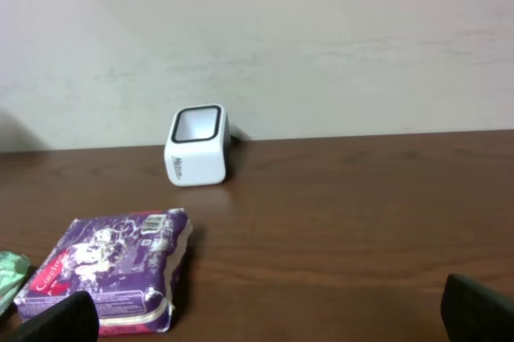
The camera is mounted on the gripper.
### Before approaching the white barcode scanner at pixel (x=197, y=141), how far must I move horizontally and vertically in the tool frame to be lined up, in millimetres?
The gripper should go 92 millimetres to the left and 73 millimetres down.

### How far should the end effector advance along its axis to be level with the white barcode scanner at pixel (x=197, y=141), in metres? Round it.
Estimated 0.40 metres.

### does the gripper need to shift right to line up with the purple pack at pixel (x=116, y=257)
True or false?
False.

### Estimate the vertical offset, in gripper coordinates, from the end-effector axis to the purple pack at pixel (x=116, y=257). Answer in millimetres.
In the gripper frame, the vertical correction needed to align with the purple pack at pixel (x=116, y=257) is 108 millimetres down.

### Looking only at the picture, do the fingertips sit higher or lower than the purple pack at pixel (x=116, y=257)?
The fingertips are lower in the picture.

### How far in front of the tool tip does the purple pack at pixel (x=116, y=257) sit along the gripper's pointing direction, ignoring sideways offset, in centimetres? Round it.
About 18 centimetres, forward only.

